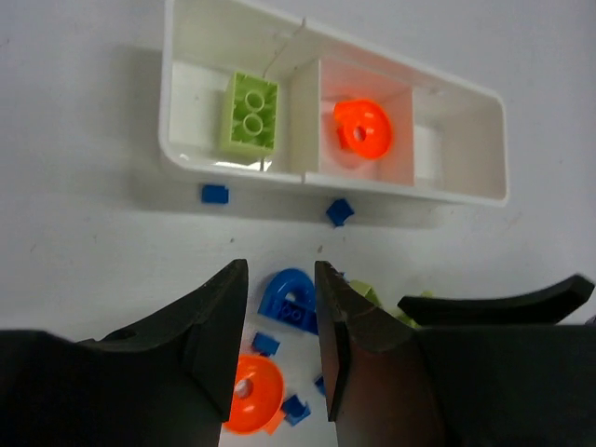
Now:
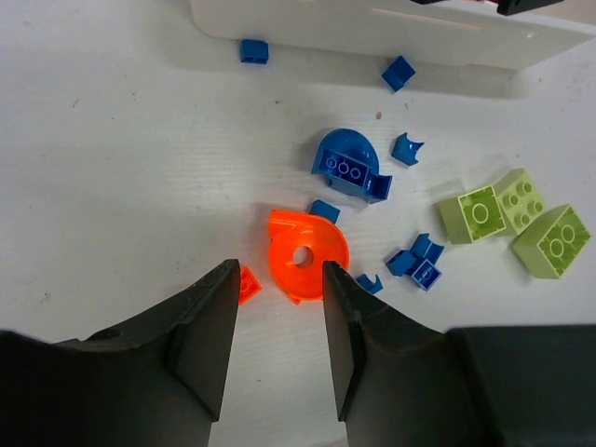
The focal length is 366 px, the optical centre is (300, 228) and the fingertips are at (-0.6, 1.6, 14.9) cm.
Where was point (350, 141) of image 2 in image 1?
[294, 281]
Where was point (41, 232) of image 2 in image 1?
out of view
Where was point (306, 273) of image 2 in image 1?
[246, 405]
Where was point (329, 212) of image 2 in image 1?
[270, 346]
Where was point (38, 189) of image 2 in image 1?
out of view
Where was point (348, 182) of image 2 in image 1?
[289, 323]
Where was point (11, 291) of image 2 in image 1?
out of view
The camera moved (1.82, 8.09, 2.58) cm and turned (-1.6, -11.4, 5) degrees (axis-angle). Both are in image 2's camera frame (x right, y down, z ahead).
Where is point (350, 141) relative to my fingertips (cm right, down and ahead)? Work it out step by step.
Same point in image 1: (294, 281)
Lens distortion: small
Corrected for the turn = (294, 281) rotated by (1.6, 11.4, -5) degrees = (372, 269)
Shift in y = 269 − 141 = 128 px
Pixels from centre = 269 − 228 = 41 px
Depth = (focal length × move down − pixels from centre × move ahead) / shift = (366 × 8.09 − 41 × 2.58) / 128 = (2960.94 − 105.78) / 128 = 2855.16 / 128 = 22.3 cm
Right of the camera = (x − centre x) × depth / focal length = (350 − 300) × 22.3 / 366 = 3.0 cm
Down from the camera = (y − centre y) × depth / focal length = (141 − 228) × 22.3 / 366 = -5.3 cm
Offset = (right, down, depth) − fingertips = (3.0, -5.3, 22.3) − (-0.6, 1.6, 14.9) = (3.6, -6.9, 7.4) cm
Between the fingers? no
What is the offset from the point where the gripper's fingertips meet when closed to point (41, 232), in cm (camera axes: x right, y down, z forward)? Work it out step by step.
Same point in image 1: out of view, so can't triangulate
Depth by eye ≈ 17.9 cm
Right of the camera ≈ -12.9 cm
Down from the camera ≈ 0.2 cm
Offset = (right, down, depth) − fingertips = (-12.9, 0.2, 17.9) − (-0.6, 1.6, 14.9) = (-12.3, -1.4, 3.0) cm
Between the fingers? no
